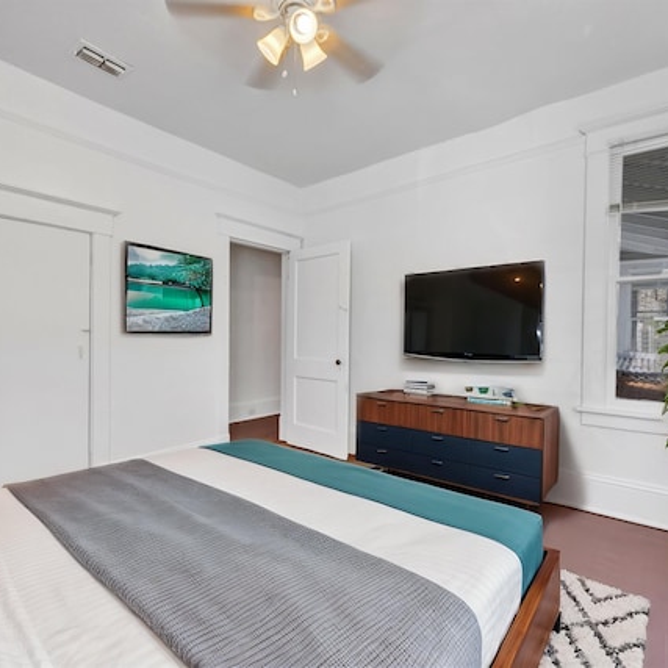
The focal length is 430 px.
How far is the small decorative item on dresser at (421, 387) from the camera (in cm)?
355.1
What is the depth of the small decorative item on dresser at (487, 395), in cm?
312.3
